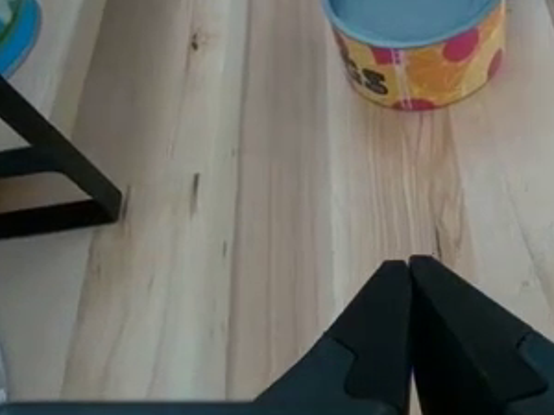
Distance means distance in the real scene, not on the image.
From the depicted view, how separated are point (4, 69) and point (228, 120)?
77mm

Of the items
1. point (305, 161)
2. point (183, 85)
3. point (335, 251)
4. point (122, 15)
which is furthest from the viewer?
point (122, 15)

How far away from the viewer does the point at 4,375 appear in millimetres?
202

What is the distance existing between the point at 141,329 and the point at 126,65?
12.6cm

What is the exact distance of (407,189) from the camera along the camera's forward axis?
0.20m

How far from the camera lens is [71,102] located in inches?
8.07

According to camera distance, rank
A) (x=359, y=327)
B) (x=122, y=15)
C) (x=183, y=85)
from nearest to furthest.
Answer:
(x=359, y=327)
(x=183, y=85)
(x=122, y=15)

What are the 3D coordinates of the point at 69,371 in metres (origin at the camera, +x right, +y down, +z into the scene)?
(-0.065, 0.052, 0.201)

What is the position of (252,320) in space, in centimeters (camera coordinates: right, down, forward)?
(-0.7, 3.5, 19.0)

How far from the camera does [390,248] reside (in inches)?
7.39

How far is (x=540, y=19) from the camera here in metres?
0.22

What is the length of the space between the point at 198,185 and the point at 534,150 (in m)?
0.12

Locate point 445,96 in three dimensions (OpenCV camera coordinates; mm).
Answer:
(59, -39, 203)

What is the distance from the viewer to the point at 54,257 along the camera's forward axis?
0.23 metres

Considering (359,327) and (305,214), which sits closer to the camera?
(359,327)

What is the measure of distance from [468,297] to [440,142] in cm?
12.5

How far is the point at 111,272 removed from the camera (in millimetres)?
216

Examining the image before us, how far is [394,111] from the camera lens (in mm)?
214

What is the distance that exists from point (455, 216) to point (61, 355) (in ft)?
0.44

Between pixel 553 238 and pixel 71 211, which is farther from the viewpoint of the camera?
pixel 71 211

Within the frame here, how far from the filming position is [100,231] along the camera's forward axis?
8.90 inches

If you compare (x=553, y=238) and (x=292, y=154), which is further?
(x=292, y=154)

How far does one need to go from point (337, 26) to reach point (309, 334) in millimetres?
100
